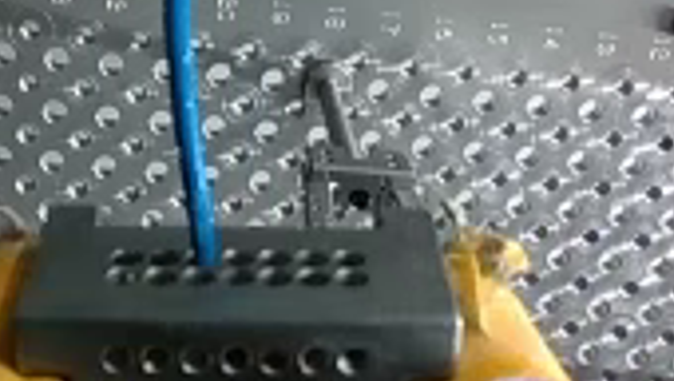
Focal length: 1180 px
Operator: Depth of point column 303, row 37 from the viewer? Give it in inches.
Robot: 17.2 in.
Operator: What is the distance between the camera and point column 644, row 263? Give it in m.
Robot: Around 0.482 m.
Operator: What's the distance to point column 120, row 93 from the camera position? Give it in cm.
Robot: Depth: 43.8 cm.
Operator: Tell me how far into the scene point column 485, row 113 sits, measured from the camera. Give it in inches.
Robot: Approximately 17.8 in.
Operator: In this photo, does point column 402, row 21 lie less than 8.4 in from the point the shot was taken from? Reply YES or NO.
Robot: NO.
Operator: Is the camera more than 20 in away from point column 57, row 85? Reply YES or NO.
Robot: NO.
